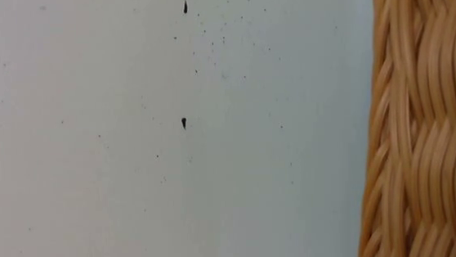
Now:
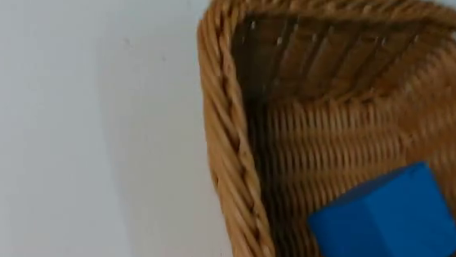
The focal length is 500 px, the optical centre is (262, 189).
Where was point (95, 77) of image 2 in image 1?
out of view
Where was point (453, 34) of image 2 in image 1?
out of view
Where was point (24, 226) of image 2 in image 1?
out of view
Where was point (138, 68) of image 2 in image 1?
out of view
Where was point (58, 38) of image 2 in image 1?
out of view
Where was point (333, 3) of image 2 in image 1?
out of view
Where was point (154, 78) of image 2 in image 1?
out of view
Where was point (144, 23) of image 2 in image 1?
out of view
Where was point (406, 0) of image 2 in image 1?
out of view
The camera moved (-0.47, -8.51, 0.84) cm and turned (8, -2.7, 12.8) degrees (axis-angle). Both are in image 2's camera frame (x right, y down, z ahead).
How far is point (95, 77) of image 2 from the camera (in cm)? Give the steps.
In image 1: out of view, so can't triangulate
Depth by eye ≈ 24.5 cm
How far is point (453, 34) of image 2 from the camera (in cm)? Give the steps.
In image 1: out of view, so can't triangulate
Depth by eye ≈ 29.2 cm
